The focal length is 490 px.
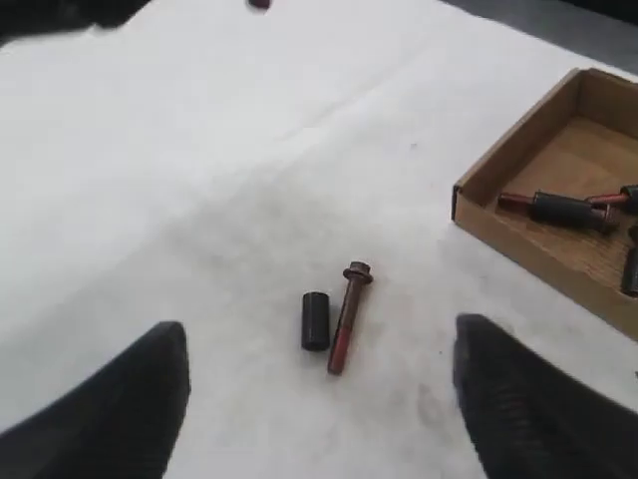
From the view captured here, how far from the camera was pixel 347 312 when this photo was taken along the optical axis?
0.313m

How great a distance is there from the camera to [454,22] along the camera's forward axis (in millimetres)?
491

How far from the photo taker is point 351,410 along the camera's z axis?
288 millimetres

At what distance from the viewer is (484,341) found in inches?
3.98

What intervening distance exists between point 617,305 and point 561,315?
0.105 ft

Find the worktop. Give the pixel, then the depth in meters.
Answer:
[198,150], 0.437 meters

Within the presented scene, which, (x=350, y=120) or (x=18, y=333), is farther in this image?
(x=350, y=120)

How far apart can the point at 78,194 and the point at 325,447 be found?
0.299 meters

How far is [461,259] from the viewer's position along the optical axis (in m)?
0.336

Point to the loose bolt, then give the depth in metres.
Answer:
[345, 317], 0.312 metres

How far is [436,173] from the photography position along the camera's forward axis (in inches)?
15.06

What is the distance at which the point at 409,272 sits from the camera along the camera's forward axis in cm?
33.5

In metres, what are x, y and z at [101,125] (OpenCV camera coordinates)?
(-0.212, -0.090, 0.478)

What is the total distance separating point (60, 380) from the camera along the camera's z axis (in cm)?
32.6

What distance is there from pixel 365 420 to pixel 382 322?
0.200ft

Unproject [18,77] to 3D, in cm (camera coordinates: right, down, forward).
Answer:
(-33.5, -15.6, 54.8)

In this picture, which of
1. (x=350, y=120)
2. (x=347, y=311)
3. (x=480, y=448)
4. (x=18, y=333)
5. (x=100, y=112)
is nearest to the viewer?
(x=480, y=448)

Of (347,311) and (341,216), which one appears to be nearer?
(347,311)

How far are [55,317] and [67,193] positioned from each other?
0.122 metres
